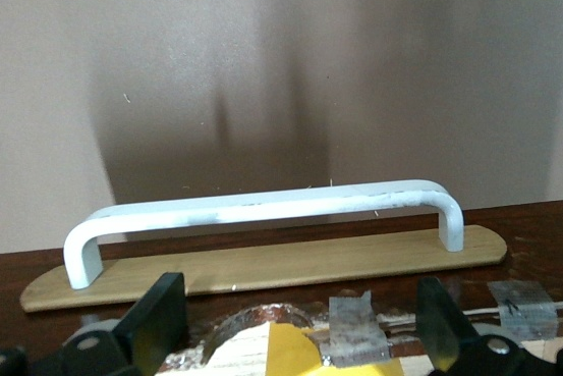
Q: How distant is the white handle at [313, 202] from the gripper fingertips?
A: About 37 mm.
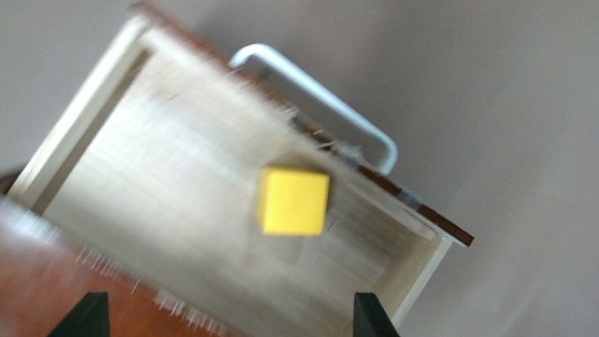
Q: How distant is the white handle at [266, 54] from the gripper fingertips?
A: About 301 mm.
